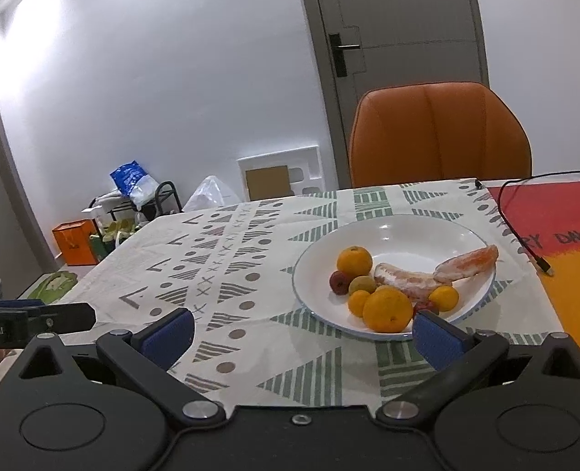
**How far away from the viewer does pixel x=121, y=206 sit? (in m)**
approx. 2.042 meters

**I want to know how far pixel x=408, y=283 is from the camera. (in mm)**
approx. 318 millimeters

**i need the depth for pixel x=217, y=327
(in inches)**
approx. 14.2 inches

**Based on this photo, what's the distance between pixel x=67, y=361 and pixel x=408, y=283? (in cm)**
approx. 30.4 centimeters

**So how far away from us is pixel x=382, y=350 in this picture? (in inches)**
approx. 11.1 inches

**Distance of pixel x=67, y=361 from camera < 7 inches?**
yes

